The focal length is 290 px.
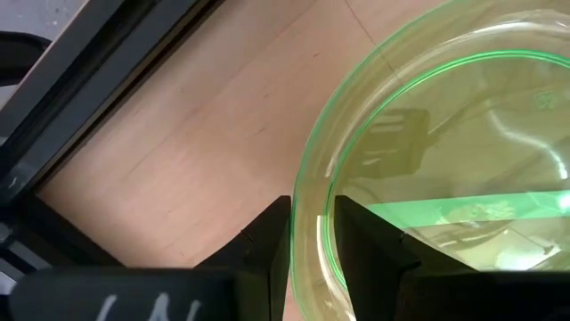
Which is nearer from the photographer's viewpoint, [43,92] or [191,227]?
[43,92]

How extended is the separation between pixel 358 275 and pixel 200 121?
7.7 centimetres

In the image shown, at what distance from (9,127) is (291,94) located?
0.093 metres

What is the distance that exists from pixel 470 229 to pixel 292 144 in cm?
8.2

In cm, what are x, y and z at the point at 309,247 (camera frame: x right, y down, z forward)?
(0.9, 3.6, 12.3)

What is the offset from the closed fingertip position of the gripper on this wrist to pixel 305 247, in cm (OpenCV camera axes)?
(-0.2, 1.7, 1.4)

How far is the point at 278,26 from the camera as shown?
0.097 m

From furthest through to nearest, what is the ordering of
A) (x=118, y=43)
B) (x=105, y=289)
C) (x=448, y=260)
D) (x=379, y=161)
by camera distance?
(x=379, y=161) → (x=118, y=43) → (x=448, y=260) → (x=105, y=289)

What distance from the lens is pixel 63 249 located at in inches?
4.69

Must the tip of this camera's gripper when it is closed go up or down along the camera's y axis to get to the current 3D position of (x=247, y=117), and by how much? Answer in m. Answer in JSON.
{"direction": "up", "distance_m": 0.036}

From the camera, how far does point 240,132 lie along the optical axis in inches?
4.39

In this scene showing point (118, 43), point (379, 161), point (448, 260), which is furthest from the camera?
point (379, 161)

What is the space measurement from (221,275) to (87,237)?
12.9 centimetres

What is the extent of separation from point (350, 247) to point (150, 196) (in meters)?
0.088

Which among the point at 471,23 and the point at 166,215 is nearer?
the point at 471,23

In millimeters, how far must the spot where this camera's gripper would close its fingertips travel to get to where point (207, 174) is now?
47

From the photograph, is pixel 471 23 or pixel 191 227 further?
pixel 191 227

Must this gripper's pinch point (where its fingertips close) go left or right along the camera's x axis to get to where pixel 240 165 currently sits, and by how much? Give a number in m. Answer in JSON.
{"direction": "left", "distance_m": 0.029}

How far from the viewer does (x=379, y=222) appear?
0.269ft

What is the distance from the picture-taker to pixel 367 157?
0.110m

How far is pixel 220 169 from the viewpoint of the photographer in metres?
0.118

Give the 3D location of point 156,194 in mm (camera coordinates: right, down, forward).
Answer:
(-57, 14, 124)

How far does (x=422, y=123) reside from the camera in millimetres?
104

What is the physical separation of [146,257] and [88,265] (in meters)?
0.023

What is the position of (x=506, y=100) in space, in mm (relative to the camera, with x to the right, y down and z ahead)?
(76, -22, 100)

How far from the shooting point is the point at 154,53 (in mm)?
87

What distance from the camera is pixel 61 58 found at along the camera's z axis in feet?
0.277
